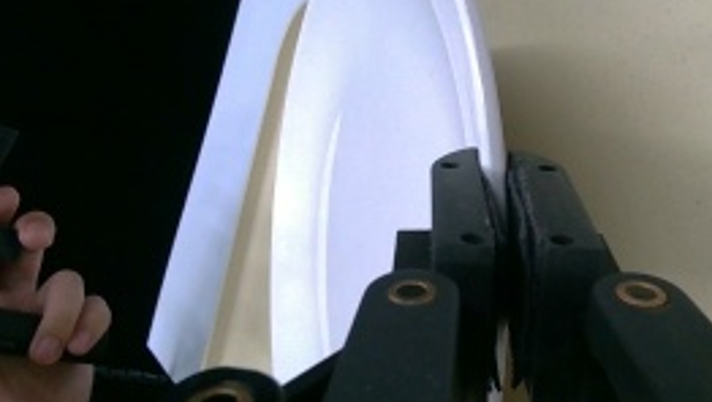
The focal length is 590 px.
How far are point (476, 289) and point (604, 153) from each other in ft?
0.28

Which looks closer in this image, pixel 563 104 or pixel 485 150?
pixel 485 150

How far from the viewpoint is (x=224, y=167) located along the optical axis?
0.47m

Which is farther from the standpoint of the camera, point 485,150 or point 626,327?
point 485,150

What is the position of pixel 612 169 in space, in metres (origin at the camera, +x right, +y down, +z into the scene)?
(0.064, -0.008, 0.139)

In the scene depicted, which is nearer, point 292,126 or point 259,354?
point 292,126

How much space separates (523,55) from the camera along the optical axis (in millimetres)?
178

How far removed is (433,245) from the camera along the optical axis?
8.0 cm

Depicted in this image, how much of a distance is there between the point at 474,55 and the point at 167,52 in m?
1.10

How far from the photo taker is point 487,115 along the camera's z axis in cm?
9.9

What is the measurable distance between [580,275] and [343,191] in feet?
0.58

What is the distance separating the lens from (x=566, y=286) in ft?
0.24

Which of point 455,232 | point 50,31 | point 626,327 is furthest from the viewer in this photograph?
point 50,31

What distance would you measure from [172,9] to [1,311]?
2.889ft

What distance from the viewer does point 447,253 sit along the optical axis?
7.9 cm

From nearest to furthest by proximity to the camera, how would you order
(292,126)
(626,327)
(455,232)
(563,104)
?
1. (626,327)
2. (455,232)
3. (563,104)
4. (292,126)

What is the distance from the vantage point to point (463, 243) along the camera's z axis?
0.257ft

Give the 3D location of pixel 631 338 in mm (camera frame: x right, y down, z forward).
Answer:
(29, 15, 59)

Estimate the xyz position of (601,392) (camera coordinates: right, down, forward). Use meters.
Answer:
(0.030, 0.024, 0.069)

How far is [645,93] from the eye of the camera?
13.5cm

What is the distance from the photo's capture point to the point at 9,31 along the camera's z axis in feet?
3.43

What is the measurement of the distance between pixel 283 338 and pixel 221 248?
0.19 m

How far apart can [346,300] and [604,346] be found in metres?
0.17
